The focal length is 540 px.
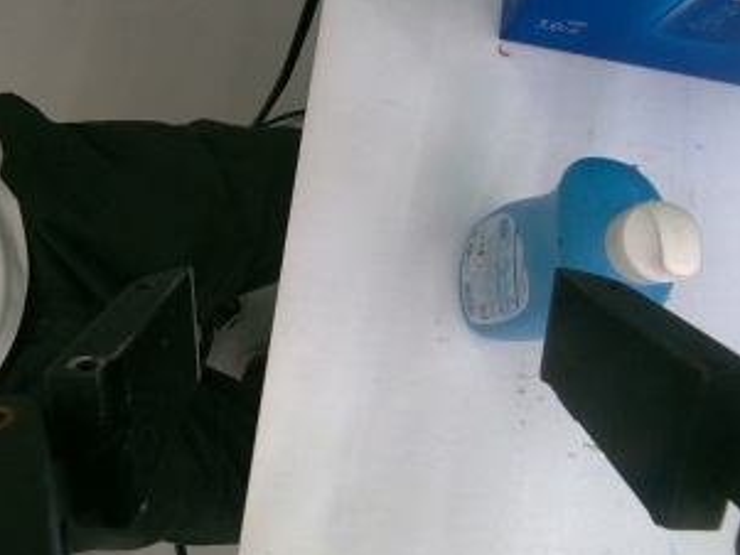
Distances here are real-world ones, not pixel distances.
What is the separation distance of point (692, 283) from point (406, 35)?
290mm

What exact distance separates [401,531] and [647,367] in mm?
337

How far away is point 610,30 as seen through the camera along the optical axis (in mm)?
403

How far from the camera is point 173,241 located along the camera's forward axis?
0.47 metres

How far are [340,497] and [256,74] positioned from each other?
950 mm

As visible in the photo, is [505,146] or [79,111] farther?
[79,111]

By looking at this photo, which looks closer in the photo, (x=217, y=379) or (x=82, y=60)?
(x=217, y=379)

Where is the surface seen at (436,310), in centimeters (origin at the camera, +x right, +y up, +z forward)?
(4.7, -2.4, 39.7)

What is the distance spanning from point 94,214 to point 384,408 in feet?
0.98

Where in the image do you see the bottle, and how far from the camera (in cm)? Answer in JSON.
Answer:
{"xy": [566, 254], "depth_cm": 24.6}

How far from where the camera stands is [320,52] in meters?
0.41

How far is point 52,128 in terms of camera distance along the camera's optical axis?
0.46 metres

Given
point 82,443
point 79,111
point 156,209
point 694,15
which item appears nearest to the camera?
point 82,443

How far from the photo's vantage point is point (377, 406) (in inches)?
15.08

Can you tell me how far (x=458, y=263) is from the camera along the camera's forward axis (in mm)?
404

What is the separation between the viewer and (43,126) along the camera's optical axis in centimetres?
45.2

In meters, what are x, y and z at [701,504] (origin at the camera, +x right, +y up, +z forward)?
(0.045, -0.031, 0.076)

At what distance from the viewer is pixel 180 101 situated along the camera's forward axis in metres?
1.07
